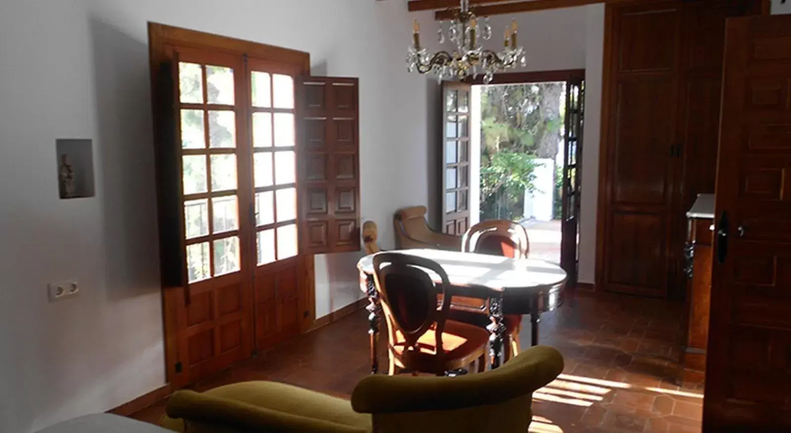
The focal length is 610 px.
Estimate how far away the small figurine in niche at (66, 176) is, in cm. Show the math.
Edge pixels: (64, 153), (68, 198)
Real span: about 23.3 cm
Apparent span = sqrt((68 - 64)^2 + (198 - 153)^2) = 45 px
Depth = focal length * real span / apparent span = 610 * 23.3 / 45 = 315.8 cm
